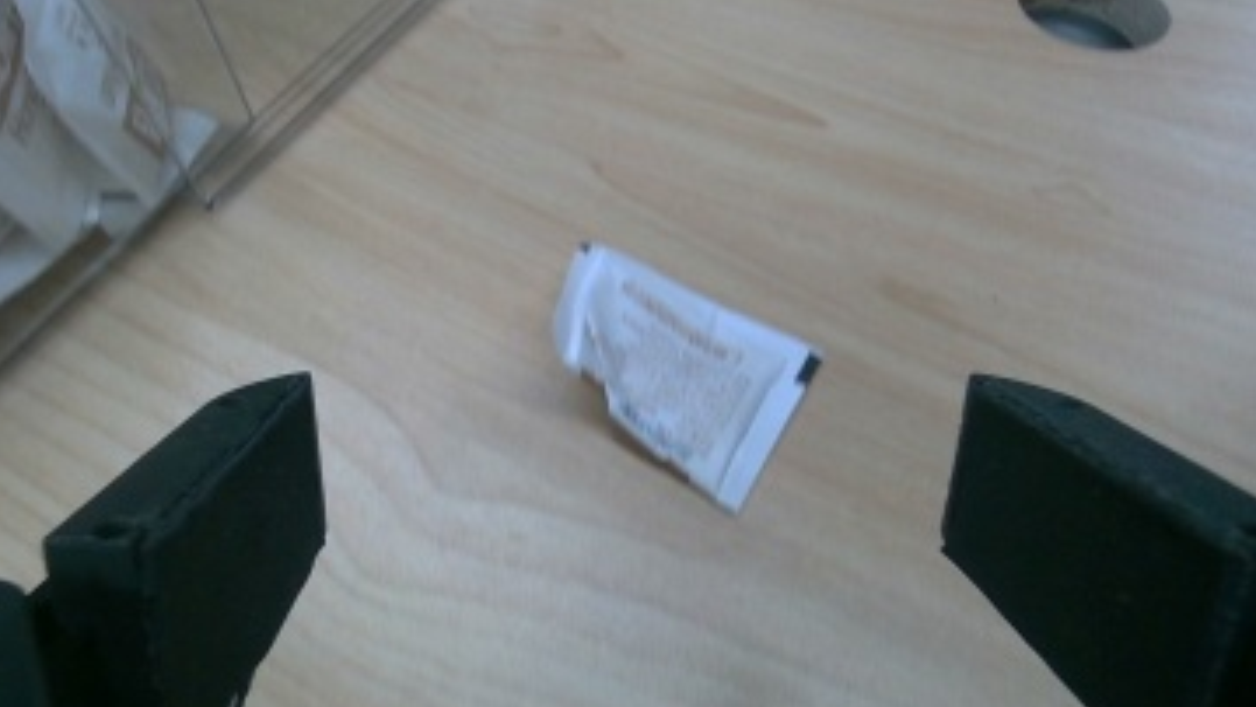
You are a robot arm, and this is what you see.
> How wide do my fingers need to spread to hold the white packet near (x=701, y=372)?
0.061 m
